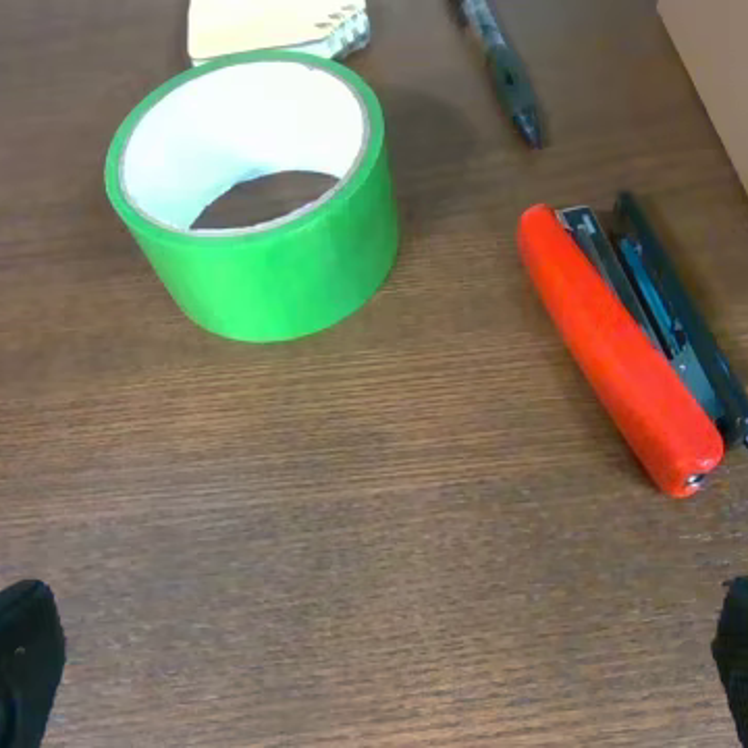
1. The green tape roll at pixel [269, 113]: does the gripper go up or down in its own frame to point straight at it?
Move the gripper up.
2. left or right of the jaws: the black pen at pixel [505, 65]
That's right.
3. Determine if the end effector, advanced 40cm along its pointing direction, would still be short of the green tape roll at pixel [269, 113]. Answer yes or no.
no
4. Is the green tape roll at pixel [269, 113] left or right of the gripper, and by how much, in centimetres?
Probably 4.8cm left.
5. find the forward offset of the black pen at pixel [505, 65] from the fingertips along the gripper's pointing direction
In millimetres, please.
241mm or so.
